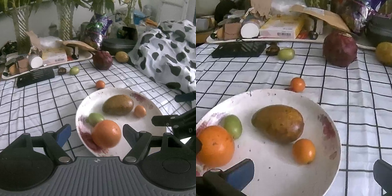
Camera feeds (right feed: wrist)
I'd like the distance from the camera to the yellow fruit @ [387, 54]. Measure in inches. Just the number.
15
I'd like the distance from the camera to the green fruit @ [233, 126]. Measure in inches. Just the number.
9
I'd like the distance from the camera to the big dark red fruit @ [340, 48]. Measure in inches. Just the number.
14
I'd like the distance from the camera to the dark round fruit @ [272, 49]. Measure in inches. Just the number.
16
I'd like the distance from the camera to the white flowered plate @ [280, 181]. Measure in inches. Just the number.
8
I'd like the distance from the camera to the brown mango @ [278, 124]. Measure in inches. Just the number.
9
